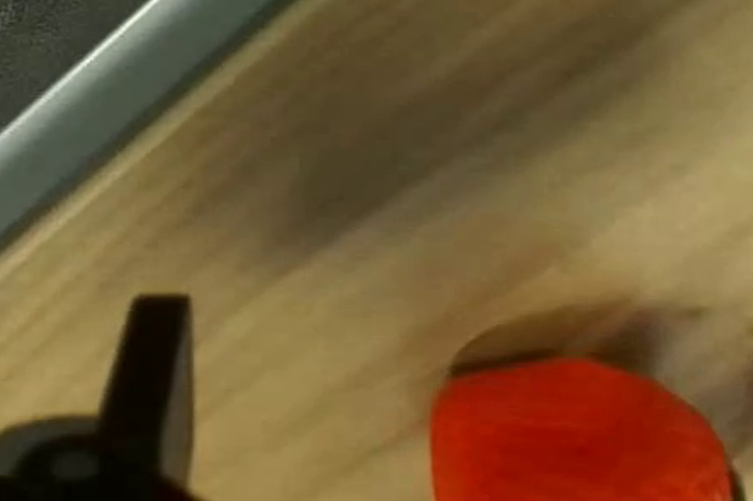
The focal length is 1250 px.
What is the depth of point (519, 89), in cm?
19.0
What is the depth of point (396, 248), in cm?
20.0
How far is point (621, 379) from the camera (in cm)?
19.7
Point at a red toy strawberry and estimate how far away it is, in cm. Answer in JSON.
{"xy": [577, 484], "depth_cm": 18.2}
